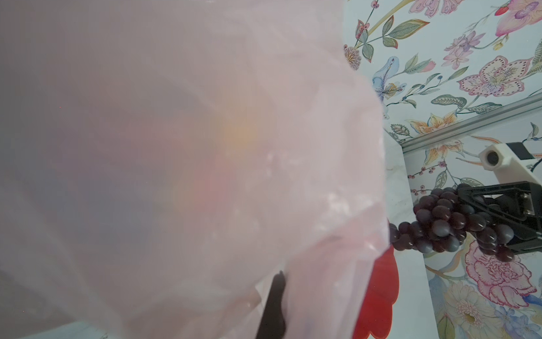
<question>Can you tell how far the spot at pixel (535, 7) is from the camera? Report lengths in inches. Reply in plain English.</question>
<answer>The depth of the spot at pixel (535, 7) is 16.5 in.</answer>
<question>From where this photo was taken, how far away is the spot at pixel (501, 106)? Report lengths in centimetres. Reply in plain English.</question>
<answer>The camera sees the spot at pixel (501, 106) at a depth of 63.7 cm.</answer>
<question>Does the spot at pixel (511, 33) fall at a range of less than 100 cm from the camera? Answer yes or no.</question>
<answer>Yes</answer>
